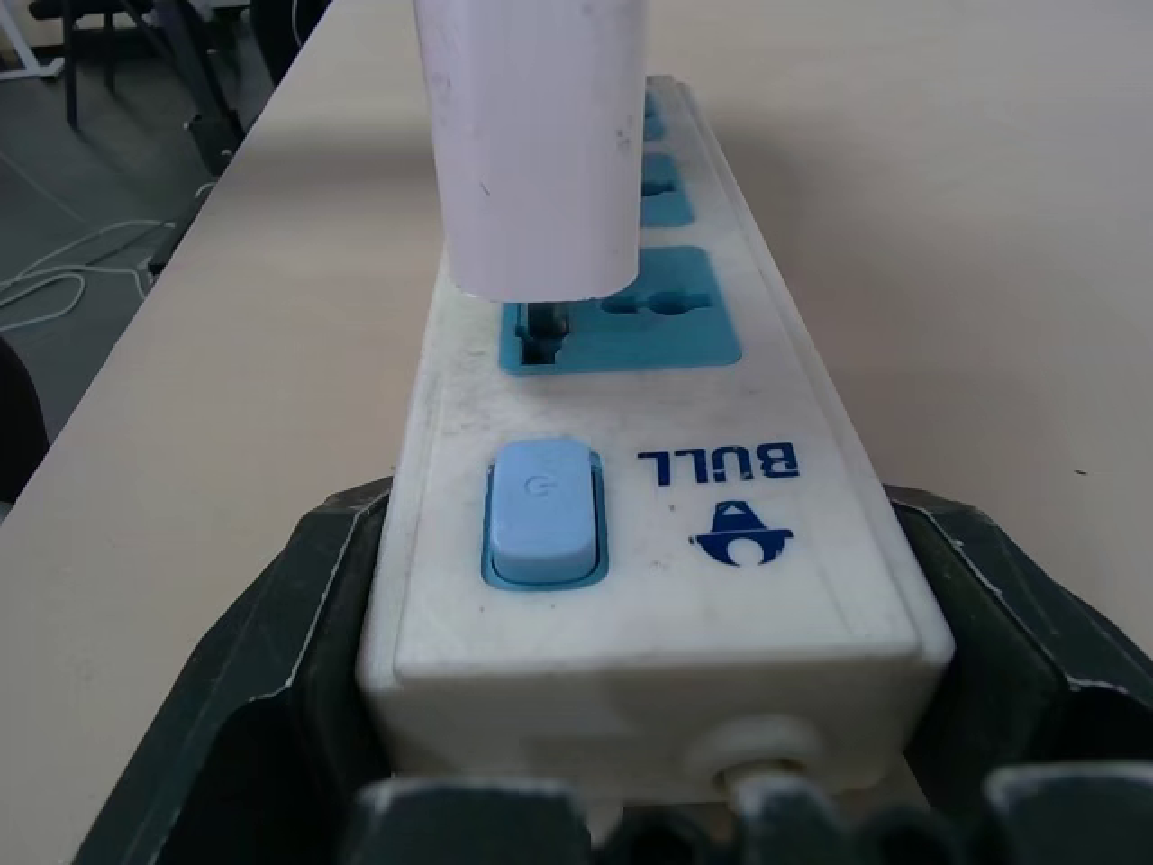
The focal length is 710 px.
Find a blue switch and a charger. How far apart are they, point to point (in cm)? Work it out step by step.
Blue switch: at (539, 512), depth ≈ 7.0 cm
Charger: at (532, 145), depth ≈ 6.7 cm
Gap across the image ≈ 3.5 cm
Depth gap = 7.0 - 6.7 = 0.3 cm
Total distance = √(gap across the image² + depth gap²) = √(3.5² + 0.3²) = 3.5 cm
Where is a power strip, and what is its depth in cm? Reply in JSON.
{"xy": [649, 543], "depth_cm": 7.0}
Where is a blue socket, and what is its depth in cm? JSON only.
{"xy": [620, 314], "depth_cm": 9.9}
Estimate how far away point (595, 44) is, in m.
0.063
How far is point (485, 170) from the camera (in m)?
0.069
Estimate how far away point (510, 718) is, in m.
0.066
